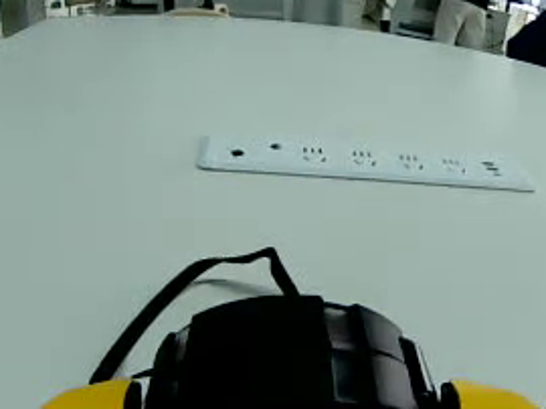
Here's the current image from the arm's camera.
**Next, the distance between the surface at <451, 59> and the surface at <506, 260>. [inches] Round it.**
approx 23 inches

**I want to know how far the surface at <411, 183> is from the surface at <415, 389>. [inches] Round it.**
That's roughly 10 inches.

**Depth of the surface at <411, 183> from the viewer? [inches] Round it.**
Depth: 13 inches.

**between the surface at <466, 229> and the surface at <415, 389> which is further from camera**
The surface at <466, 229>.

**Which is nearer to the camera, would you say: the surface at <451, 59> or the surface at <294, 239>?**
The surface at <294, 239> is closer to the camera.

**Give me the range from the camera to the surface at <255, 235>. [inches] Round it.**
Maybe 10 inches.

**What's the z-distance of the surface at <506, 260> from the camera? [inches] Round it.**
It's 10 inches away.

